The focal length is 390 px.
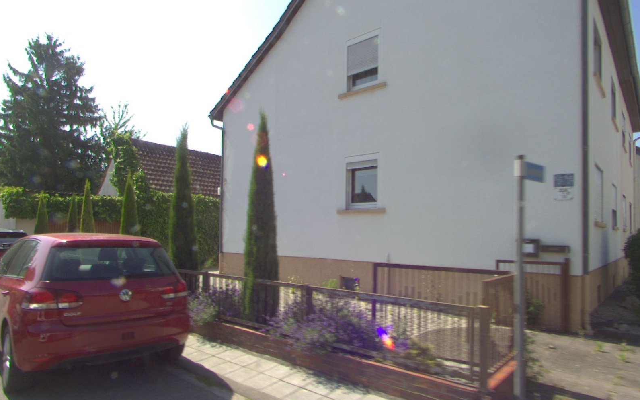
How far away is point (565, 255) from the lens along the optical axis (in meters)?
6.37

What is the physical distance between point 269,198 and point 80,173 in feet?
119

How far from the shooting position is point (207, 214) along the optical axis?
17.4 meters

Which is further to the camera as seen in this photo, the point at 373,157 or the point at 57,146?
the point at 57,146

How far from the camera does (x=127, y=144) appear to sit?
56.8ft

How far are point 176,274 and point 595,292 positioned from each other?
7.41 m

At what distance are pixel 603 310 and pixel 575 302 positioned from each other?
1.71m

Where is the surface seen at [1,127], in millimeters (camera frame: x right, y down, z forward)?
(-28653, -6263, 35596)

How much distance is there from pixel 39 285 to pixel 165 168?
1514 cm

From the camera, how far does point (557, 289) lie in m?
6.38

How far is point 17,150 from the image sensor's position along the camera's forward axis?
32.9 meters

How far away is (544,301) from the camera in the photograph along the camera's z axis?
6.47 meters

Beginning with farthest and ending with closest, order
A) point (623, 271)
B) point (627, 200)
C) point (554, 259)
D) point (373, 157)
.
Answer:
point (627, 200) → point (623, 271) → point (373, 157) → point (554, 259)

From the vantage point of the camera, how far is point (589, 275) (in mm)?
6321

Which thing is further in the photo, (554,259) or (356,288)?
(356,288)

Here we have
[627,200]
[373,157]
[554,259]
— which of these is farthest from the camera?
[627,200]

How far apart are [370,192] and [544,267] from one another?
225 inches

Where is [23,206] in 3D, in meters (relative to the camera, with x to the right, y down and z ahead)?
(-9.59, 0.19, 12.65)

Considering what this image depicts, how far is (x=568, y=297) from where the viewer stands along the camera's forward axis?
6205 mm

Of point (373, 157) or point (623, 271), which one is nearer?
point (373, 157)

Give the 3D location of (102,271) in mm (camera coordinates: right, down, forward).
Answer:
(-2135, 671, 3818)

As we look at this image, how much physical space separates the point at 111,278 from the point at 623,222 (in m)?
14.8

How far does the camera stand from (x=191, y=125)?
6668 mm
